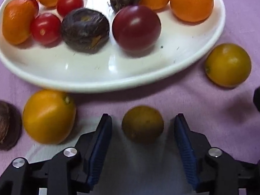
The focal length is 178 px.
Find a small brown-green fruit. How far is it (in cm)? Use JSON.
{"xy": [142, 124], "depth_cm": 10.7}
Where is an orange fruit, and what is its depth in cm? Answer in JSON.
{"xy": [48, 116], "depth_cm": 9.1}
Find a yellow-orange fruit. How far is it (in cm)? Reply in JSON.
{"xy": [228, 64], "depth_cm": 12.8}
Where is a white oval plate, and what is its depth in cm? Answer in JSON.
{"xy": [76, 69], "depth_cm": 13.9}
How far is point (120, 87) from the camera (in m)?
0.10
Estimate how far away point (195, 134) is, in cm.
9.4
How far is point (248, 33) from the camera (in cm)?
18.6
